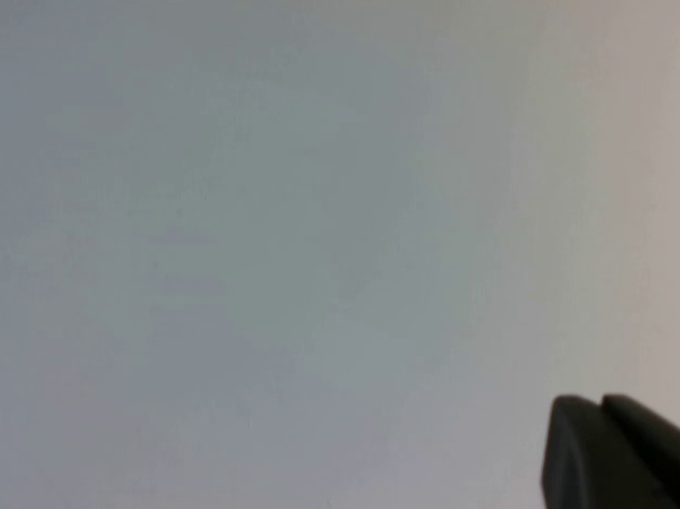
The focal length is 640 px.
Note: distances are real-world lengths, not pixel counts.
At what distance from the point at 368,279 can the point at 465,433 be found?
0.14 metres

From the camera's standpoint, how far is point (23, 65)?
15.78 inches

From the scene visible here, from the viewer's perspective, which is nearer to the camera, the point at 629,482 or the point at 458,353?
the point at 629,482

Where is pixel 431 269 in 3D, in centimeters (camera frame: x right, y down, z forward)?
(6.5, 1.1, 45.6)

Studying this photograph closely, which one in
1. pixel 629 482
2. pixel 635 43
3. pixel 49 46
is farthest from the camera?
pixel 635 43

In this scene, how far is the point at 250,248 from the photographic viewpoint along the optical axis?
438 millimetres

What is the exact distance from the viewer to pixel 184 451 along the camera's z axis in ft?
1.47

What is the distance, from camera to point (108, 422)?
1.440 feet

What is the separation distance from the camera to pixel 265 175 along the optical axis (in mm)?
433

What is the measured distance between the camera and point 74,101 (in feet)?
1.34

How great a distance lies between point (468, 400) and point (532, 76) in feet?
0.76

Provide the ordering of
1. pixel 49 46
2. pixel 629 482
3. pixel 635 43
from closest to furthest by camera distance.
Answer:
pixel 629 482 < pixel 49 46 < pixel 635 43

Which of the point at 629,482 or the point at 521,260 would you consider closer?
the point at 629,482

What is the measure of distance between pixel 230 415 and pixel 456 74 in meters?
0.28

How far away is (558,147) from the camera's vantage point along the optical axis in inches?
17.98

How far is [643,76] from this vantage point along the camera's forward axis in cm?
45.2

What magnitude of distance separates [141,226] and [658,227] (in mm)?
364

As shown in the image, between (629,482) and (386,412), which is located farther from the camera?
(386,412)

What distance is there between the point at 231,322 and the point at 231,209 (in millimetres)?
78

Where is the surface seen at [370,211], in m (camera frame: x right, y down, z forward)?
(0.021, -0.030, 0.445)

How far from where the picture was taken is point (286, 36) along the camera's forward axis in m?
0.42

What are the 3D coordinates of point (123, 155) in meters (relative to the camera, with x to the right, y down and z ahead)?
(-0.139, -0.064, 0.419)

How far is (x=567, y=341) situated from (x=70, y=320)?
349mm
